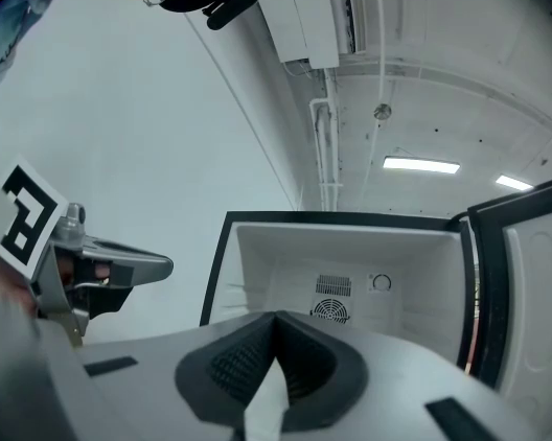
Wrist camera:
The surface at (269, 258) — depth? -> 39.9 cm.
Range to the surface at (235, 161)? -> 95.6 cm.
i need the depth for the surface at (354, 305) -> 33.0 cm.
